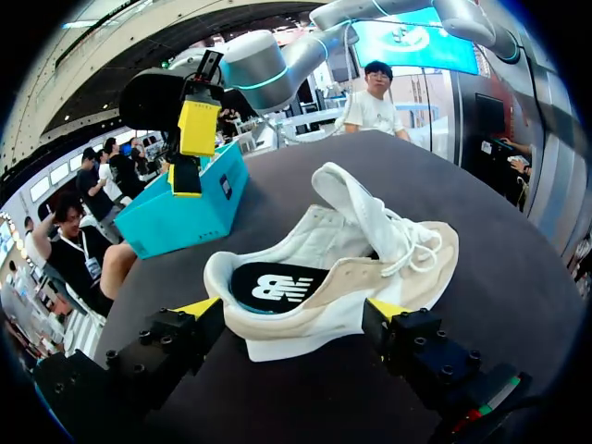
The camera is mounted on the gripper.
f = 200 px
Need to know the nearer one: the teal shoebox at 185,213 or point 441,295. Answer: Point 441,295
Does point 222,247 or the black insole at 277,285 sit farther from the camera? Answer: Point 222,247
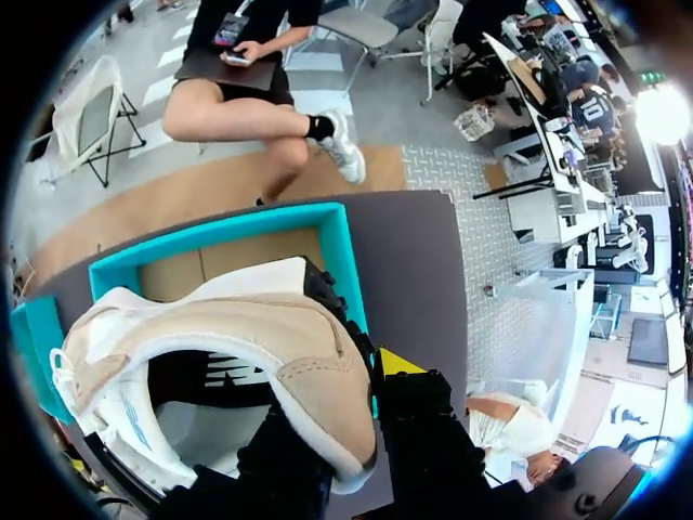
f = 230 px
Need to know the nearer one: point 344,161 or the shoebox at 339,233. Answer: The shoebox at 339,233
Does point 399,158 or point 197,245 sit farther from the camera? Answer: Point 399,158
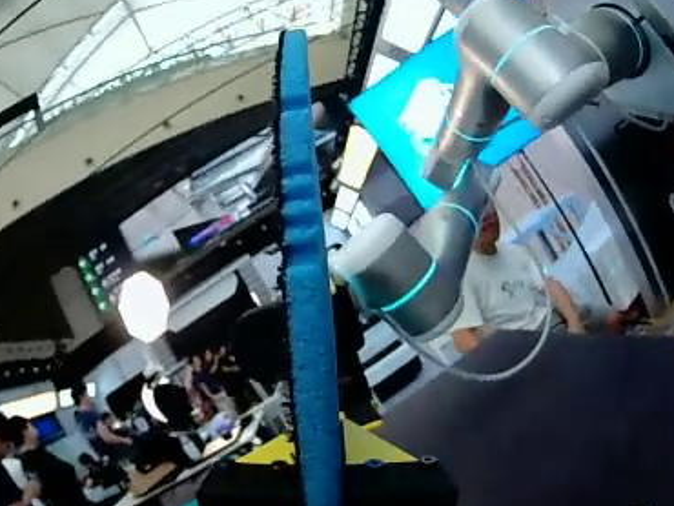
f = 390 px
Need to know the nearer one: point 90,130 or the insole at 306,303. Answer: The insole at 306,303
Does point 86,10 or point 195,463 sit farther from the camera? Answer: Point 86,10
